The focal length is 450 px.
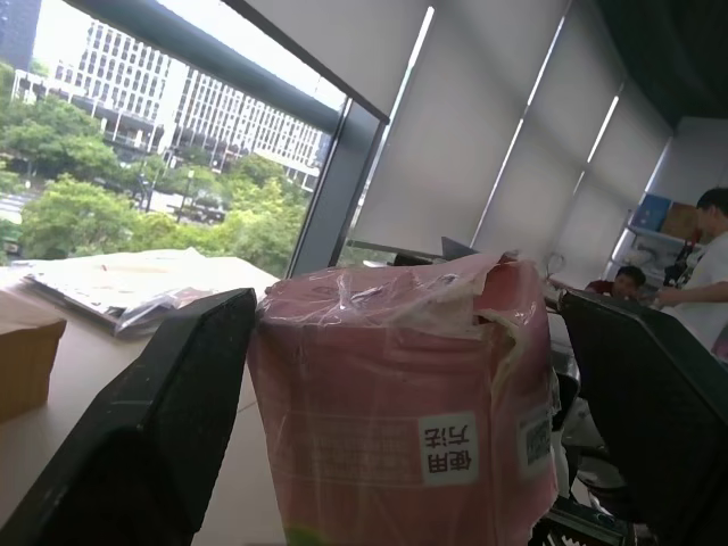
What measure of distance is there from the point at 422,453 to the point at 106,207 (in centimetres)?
118.5

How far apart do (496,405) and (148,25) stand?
114.4cm

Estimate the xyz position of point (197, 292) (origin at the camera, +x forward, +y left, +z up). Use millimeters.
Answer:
(689, 259, -27)

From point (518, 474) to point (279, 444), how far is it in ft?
0.16

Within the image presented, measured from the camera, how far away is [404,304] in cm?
9.1

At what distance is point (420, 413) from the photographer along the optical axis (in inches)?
3.32

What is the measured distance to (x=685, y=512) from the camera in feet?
0.21

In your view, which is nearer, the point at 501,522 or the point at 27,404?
the point at 501,522

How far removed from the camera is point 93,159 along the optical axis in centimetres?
100.5

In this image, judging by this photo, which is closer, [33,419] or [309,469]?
[309,469]

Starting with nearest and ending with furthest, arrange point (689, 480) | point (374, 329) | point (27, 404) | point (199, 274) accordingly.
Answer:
point (689, 480) < point (374, 329) < point (27, 404) < point (199, 274)

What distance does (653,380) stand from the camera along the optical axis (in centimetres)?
7.0

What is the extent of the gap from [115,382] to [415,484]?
0.06 meters

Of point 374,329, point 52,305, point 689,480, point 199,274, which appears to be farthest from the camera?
point 199,274

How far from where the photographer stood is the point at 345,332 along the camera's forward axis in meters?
0.09

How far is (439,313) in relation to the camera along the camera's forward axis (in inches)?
3.35

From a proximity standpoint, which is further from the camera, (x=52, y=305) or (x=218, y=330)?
(x=52, y=305)

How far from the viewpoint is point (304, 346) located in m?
0.09

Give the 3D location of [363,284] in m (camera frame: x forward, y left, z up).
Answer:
(0.108, 0.001, -0.002)

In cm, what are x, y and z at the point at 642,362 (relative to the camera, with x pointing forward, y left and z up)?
(7.2, -4.4, -1.4)

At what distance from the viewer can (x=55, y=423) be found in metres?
0.36

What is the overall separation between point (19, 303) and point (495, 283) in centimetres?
40.7

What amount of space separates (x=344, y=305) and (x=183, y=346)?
3.6cm
